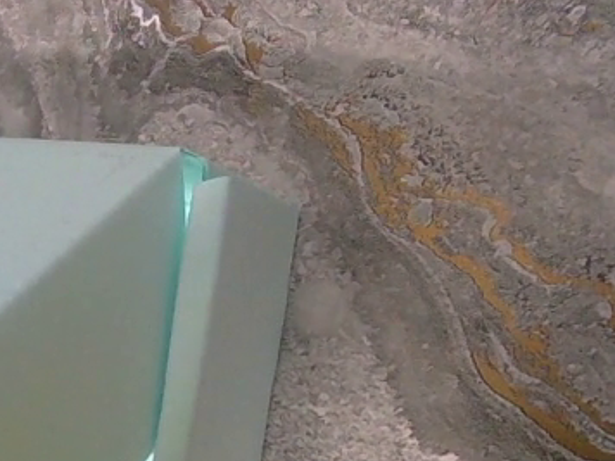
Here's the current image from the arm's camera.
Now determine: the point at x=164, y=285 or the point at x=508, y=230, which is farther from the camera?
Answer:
point at x=508, y=230
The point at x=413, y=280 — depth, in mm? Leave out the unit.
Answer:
137
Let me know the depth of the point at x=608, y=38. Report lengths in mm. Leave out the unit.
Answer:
129
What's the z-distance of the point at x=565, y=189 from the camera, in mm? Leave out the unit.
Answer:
129
